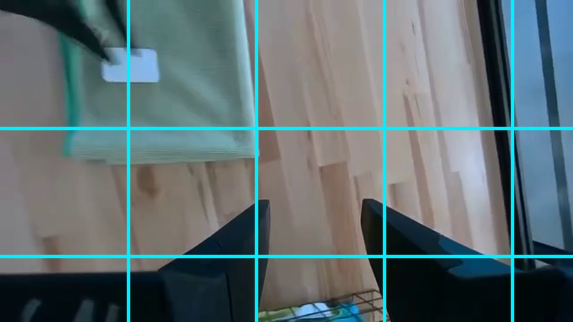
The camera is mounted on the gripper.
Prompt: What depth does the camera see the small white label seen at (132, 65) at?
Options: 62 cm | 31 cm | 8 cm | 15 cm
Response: 31 cm

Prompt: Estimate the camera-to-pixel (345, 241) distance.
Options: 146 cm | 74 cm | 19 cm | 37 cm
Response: 37 cm

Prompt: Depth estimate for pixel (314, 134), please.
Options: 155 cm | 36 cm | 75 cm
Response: 36 cm

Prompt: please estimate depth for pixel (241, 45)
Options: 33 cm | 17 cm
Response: 33 cm

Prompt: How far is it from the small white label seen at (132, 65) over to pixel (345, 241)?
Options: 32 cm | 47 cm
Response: 32 cm

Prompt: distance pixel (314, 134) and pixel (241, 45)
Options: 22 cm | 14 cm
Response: 14 cm

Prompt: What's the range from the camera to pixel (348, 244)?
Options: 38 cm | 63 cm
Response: 38 cm

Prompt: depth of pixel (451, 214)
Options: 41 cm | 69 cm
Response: 41 cm

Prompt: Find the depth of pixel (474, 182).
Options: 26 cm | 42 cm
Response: 42 cm

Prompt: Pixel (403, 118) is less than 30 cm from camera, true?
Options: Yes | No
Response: No

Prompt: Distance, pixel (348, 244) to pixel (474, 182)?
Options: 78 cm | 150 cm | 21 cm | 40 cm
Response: 21 cm

